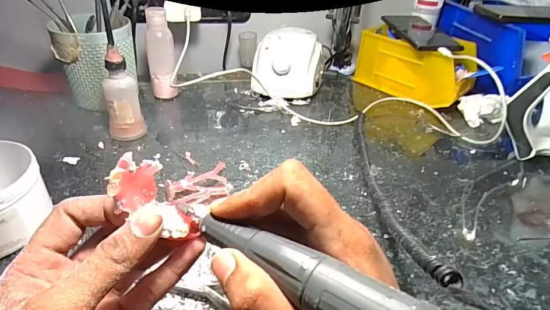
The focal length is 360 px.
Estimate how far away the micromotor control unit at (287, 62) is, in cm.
57.3
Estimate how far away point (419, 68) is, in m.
0.545
